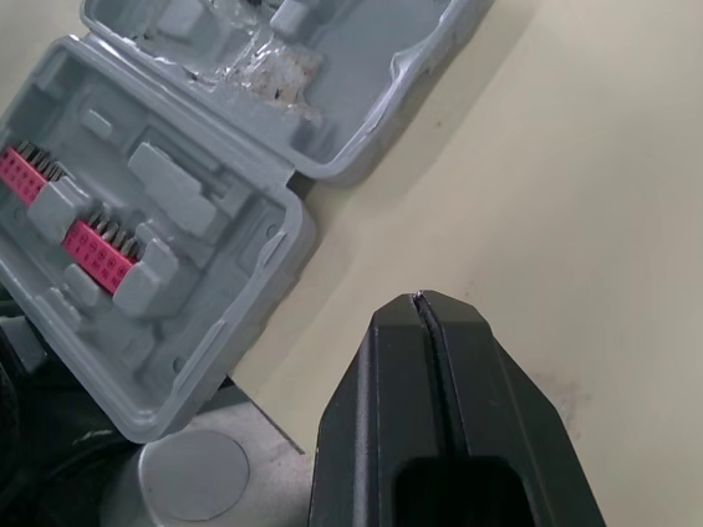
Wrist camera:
Seen from the camera, the spot at (572, 0) lies at a depth of 188 mm.
From the viewpoint of this photo, the spot at (195, 160) is 226 mm away.
The z-distance from the camera to the spot at (172, 36) is 263 mm.
Measured from the camera, the spot at (276, 52) sits behind the spot at (553, 317) by 63 mm.
The depth of the spot at (198, 165) is 225 mm.
